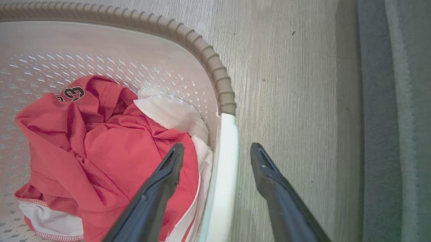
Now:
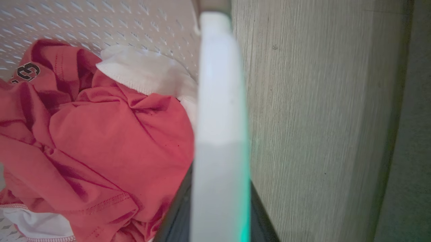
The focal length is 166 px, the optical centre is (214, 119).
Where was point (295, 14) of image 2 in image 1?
[278, 58]
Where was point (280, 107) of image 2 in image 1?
[270, 124]
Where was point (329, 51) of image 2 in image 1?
[305, 83]
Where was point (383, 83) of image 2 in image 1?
[350, 107]
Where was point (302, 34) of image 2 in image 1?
[283, 71]
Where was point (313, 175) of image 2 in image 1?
[301, 183]
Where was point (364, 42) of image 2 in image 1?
[331, 77]
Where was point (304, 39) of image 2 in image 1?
[285, 75]
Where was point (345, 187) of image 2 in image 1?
[331, 195]
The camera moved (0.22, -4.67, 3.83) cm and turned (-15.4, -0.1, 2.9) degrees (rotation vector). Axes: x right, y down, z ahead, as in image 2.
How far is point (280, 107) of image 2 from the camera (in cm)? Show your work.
In image 1: (270, 124)
Lens distortion: small
Without the rotation = (270, 124) rotated by (15.4, 0.1, -2.9) degrees = (271, 76)
Shift in y = 76 - 107 = -31 px
Pixels from centre = 76 - 119 = -43 px
Depth = (focal length * move down - pixels from centre * move ahead) / shift = (166 * (-4.67) - (-43) * 3.83) / (-31) = (-775.22 - (-164.69)) / (-31) = -610.53 / (-31) = 19.7 cm
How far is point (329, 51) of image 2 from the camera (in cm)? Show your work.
In image 1: (305, 83)
Lens distortion: small
Without the rotation = (305, 83) rotated by (15.4, 0.1, -2.9) degrees = (312, 27)
Shift in y = 27 - 51 = -24 px
Pixels from centre = 27 - 119 = -92 px
Depth = (focal length * move down - pixels from centre * move ahead) / shift = (166 * (-4.67) - (-92) * 3.83) / (-24) = (-775.22 - (-352.36)) / (-24) = -422.86 / (-24) = 17.6 cm
